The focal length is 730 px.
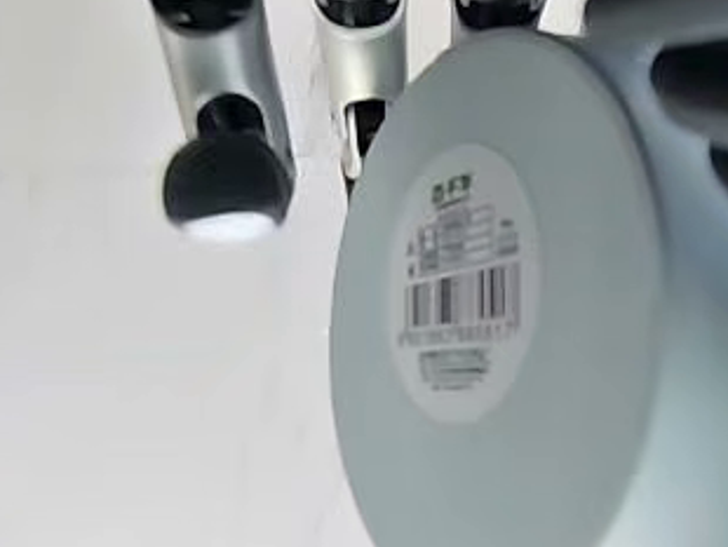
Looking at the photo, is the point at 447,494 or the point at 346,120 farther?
the point at 346,120

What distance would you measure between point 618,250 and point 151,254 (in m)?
0.72

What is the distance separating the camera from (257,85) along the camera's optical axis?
13.8 cm

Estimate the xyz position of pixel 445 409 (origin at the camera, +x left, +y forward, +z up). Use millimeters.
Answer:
(-11, 100, -19)

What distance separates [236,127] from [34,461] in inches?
22.72

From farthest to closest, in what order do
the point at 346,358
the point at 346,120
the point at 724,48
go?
the point at 346,120
the point at 346,358
the point at 724,48

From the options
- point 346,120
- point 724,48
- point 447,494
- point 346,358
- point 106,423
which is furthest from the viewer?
point 106,423

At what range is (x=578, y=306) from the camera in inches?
3.10

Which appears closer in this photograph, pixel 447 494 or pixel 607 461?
pixel 607 461

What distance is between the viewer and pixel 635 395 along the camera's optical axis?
71mm

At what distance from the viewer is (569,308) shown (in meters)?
0.08

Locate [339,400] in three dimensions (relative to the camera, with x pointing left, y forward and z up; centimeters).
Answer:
(0.4, 12.8, -2.2)

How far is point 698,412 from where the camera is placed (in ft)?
0.23

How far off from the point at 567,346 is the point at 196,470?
25.39 inches

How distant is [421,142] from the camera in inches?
4.42

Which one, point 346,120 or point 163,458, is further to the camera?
point 163,458

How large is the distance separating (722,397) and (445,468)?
0.04m

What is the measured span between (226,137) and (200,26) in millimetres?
18

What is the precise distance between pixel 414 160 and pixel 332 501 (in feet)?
2.14

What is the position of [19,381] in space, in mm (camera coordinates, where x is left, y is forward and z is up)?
(279, 656, -91)

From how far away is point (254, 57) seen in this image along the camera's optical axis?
0.447 feet

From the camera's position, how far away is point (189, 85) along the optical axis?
0.14m

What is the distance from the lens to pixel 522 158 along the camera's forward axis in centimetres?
8.9
